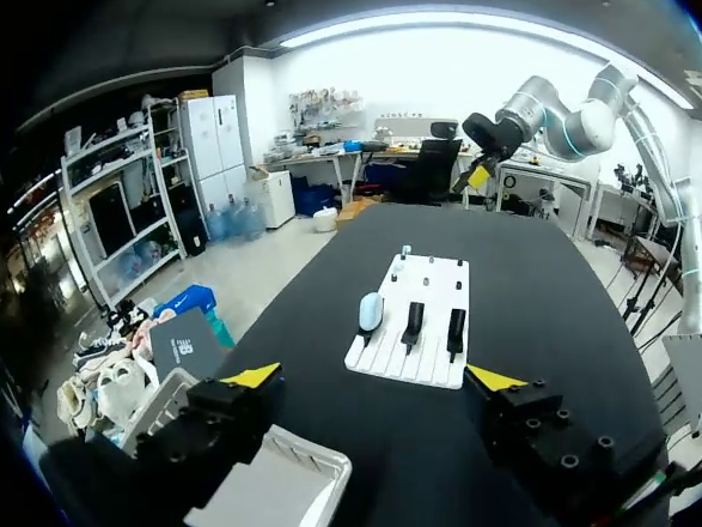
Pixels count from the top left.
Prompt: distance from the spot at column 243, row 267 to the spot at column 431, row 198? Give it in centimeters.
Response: About 187.5cm

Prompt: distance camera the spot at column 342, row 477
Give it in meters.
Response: About 0.137m

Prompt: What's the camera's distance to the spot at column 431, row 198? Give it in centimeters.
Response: About 220.1cm

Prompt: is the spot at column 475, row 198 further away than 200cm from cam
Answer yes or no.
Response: Yes

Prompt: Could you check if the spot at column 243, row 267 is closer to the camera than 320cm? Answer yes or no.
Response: Yes

